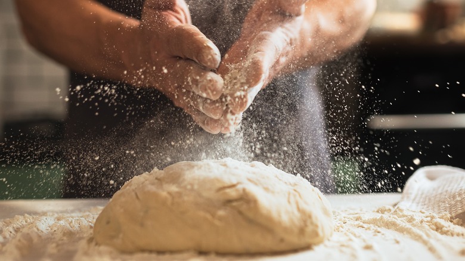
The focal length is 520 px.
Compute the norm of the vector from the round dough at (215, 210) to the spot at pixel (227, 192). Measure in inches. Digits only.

0.9

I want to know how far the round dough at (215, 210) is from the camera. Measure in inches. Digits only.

21.3

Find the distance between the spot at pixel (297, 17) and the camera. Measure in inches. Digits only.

31.6

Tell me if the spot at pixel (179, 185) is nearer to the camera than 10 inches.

No

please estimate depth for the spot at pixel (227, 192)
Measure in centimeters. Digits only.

54.4

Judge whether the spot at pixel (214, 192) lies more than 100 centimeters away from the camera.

No

